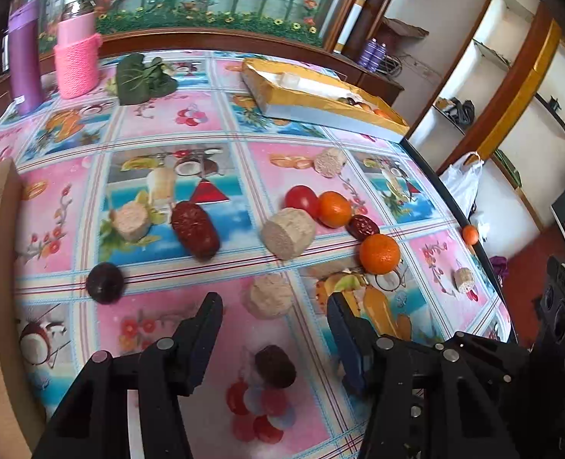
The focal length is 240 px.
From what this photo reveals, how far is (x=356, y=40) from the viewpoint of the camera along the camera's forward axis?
1142 mm

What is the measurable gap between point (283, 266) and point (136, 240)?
11.0 centimetres

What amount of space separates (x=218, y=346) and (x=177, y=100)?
12.23 inches

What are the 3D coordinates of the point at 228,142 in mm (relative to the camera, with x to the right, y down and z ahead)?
(-57, -94, 238)

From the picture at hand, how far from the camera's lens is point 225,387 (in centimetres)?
11.2

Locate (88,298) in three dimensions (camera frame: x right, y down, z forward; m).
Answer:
(-0.127, 0.045, 0.111)

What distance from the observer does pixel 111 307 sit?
0.376ft

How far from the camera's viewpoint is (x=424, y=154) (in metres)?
1.249

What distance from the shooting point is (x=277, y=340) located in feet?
0.457

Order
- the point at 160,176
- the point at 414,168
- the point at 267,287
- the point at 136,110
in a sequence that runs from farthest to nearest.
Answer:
the point at 414,168 > the point at 136,110 > the point at 160,176 > the point at 267,287

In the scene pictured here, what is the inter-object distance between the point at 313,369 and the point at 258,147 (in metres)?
0.219

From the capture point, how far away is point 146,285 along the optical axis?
132 millimetres

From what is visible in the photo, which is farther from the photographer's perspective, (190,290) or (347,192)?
(347,192)

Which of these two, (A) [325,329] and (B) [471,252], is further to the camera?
(B) [471,252]

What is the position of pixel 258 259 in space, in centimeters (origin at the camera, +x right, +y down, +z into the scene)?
(-1.7, 2.2, 17.1)

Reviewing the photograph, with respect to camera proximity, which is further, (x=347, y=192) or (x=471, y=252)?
(x=471, y=252)

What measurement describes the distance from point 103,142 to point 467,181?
1.198 m

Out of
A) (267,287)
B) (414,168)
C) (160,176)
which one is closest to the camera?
(267,287)

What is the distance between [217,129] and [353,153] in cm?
18.6

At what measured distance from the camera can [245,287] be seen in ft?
0.507

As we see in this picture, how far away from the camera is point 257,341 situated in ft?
0.444

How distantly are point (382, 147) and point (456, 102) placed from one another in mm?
1130

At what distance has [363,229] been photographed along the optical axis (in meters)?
0.204
